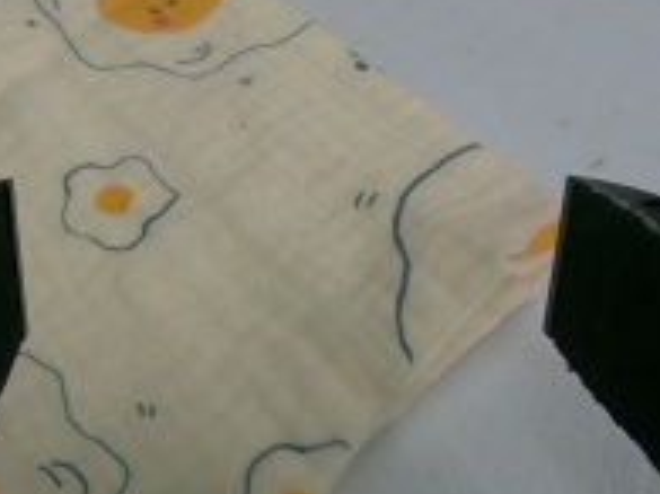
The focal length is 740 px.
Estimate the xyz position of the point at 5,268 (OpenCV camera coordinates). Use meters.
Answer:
(-0.044, 0.003, 0.094)

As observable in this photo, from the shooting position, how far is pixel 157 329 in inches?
6.04

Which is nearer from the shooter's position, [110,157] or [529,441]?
[529,441]

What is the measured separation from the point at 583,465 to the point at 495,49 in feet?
0.39

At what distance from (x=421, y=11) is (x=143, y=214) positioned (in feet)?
0.36

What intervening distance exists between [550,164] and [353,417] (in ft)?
0.30

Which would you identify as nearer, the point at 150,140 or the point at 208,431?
the point at 208,431

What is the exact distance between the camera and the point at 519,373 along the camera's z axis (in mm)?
159

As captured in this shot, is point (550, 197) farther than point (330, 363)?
Yes

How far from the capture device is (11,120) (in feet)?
0.62

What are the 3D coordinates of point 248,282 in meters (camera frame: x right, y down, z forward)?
(-0.018, 0.008, 0.162)

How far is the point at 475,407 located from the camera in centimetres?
15.4

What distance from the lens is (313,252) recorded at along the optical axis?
16.2 cm

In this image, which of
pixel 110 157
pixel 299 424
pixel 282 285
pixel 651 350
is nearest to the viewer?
pixel 651 350

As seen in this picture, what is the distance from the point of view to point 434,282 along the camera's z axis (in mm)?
153

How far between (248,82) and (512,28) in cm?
8.4

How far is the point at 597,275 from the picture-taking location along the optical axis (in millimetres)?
99

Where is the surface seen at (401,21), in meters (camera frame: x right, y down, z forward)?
(0.021, -0.068, 0.223)

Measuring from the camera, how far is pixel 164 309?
0.16 metres

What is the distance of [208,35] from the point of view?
0.653 feet

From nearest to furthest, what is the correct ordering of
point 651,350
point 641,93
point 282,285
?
point 651,350, point 282,285, point 641,93

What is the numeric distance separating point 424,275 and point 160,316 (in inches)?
2.19
